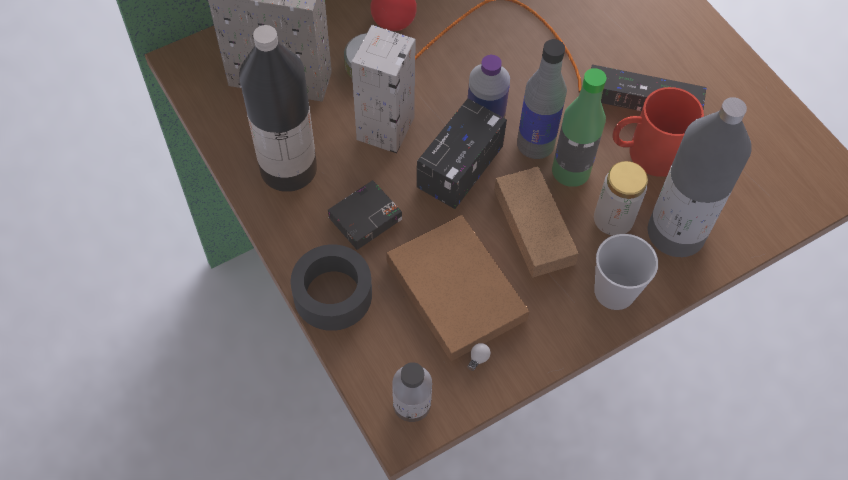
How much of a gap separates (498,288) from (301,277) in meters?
0.279

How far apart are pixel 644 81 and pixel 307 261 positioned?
61.5cm

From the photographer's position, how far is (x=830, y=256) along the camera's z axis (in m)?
2.421

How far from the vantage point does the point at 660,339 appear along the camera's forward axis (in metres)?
2.310

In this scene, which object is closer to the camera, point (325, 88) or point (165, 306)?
point (325, 88)

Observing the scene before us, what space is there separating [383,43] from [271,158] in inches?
9.11

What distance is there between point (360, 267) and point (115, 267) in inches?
43.39

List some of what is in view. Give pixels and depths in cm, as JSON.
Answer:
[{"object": "jar", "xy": [620, 198], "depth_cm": 146.1}]

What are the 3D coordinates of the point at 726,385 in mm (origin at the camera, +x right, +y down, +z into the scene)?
(660, 317, 2260)

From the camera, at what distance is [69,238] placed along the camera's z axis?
7.907 ft

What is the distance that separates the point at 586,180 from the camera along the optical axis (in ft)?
5.226

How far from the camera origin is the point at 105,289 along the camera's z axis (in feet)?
7.701

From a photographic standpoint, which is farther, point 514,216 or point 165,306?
point 165,306

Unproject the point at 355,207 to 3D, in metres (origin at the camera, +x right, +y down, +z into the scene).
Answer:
(-0.102, -0.048, 1.537)

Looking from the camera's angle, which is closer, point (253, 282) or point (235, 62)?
point (235, 62)

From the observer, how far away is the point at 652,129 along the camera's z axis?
152.0cm

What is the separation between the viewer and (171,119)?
1.889 meters

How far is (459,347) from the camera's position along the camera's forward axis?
4.677ft
